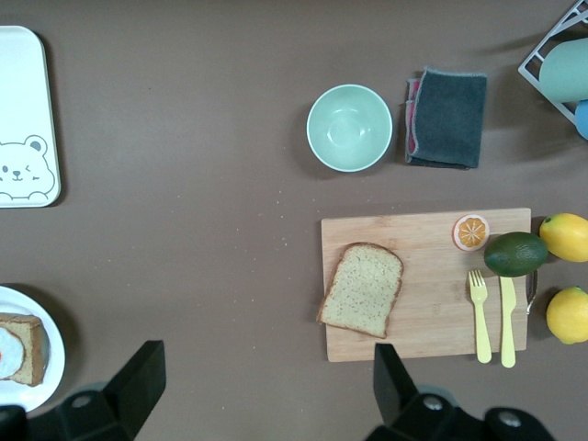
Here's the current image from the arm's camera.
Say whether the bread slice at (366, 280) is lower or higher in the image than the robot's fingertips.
higher
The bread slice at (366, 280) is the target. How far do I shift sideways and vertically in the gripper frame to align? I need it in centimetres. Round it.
12 cm to the right, 8 cm down
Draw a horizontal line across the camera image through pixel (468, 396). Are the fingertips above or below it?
above
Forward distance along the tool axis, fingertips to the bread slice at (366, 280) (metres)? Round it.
about 0.38 m
